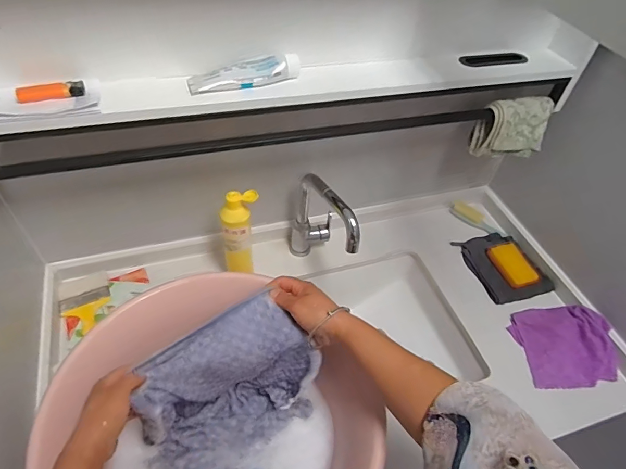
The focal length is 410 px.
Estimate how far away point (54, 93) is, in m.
0.535
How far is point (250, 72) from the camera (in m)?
0.585
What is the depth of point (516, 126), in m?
0.760
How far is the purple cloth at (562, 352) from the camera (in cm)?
81.0
